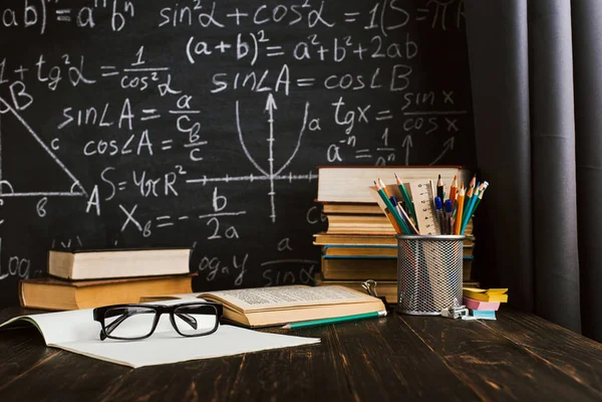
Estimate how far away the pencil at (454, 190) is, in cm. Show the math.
Opposite edges: (456, 175), (452, 210)
Physical size across the line of sight ≈ 6.5 cm
Apparent size = sqrt((456 - 452)^2 + (210 - 175)^2) = 35 px
Focal length ≈ 640 px
Distance = focal length * physical size / apparent size = 640 * 6.5 / 35 = 118.9 cm
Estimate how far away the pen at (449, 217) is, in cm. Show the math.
Opposite edges: (448, 199), (448, 234)
Physical size across the line of sight ≈ 6.4 cm
Apparent size = 234 - 199 = 35 px
Distance = focal length * physical size / apparent size = 640 * 6.4 / 35 = 117.0 cm
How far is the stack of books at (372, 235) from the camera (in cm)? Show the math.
Opposite edges: (312, 236), (474, 236)
Physical size across the line of sight ≈ 33.5 cm
Apparent size = 474 - 312 = 162 px
Distance = focal length * physical size / apparent size = 640 * 33.5 / 162 = 132.3 cm
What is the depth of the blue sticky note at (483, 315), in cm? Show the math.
Opposite edges: (470, 314), (495, 315)
Physical size across the line of sight ≈ 4.4 cm
Apparent size = sqrt((495 - 470)^2 + (315 - 314)^2) = 25 px
Distance = focal length * physical size / apparent size = 640 * 4.4 / 25 = 112.6 cm
